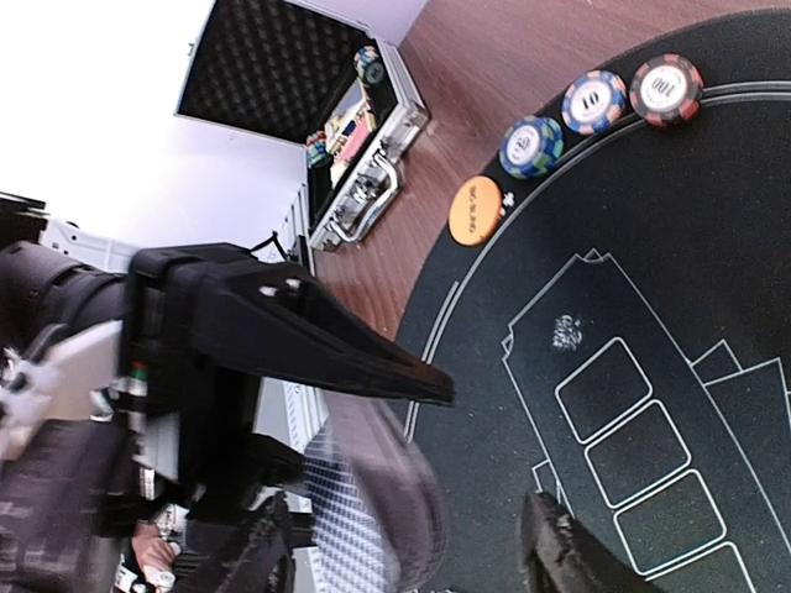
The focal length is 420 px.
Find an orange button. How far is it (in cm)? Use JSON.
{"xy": [473, 219], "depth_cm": 27.7}
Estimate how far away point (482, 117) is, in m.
0.30
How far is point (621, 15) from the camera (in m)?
0.20
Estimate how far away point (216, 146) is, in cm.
57.3
